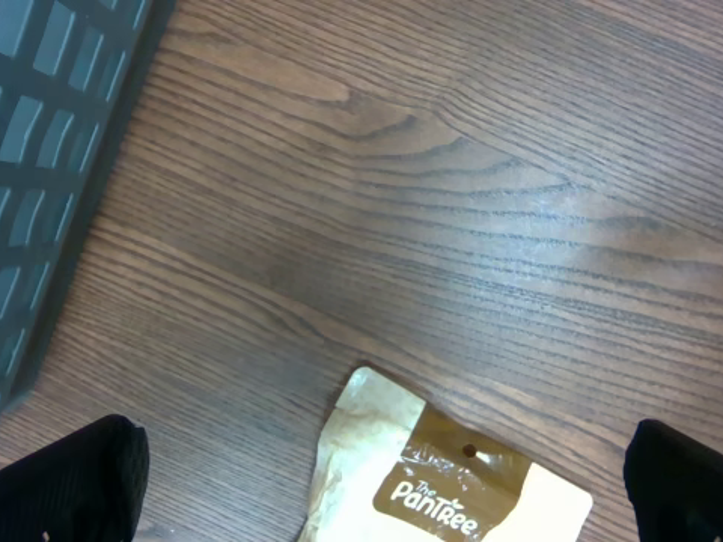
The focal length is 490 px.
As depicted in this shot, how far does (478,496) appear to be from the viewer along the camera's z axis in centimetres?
26.4

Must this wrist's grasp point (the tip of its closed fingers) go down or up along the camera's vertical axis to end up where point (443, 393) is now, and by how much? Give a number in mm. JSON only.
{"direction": "down", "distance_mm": 36}

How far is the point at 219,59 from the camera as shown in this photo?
272mm

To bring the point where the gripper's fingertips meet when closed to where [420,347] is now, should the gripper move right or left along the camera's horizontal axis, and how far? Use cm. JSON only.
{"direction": "right", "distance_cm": 3.2}

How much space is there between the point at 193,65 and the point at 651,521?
0.285 m

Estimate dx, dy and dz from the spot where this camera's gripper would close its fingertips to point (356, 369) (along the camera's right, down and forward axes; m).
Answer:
(-0.005, 0.022, 0.184)

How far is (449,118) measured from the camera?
0.266 m

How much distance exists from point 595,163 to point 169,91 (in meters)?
0.239

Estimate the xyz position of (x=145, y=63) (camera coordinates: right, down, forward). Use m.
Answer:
(-0.117, -0.113, 0.268)

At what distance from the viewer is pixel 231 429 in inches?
11.30

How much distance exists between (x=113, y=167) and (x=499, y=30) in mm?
227

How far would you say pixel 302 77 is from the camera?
0.885 ft

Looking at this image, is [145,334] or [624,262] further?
[145,334]

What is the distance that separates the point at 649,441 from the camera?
8.3cm

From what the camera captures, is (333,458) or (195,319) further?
(195,319)

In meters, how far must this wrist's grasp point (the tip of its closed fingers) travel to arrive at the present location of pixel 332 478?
0.181

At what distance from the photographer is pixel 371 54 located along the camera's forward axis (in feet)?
0.875

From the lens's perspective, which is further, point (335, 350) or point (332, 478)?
point (335, 350)

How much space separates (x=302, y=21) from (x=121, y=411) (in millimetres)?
246

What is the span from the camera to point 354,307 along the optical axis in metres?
0.277

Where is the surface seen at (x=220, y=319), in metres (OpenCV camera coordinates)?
(-0.080, 0.028, 0.282)

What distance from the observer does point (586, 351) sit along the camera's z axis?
270 mm

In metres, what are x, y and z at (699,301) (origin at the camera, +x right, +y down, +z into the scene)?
(0.188, 0.017, 0.264)

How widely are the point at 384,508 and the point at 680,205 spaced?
230 millimetres

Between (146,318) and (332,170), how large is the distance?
0.136m
